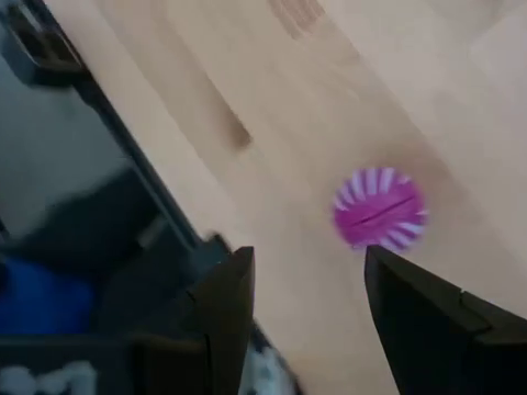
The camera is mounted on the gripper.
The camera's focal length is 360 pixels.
Q1. Where does the magenta ball sit, left or right, with respect to the gripper?
A1. right

Q2. Determine the axial distance between the fingertips and the magenta ball. Report lengths in millimetres.
A2. around 91 mm

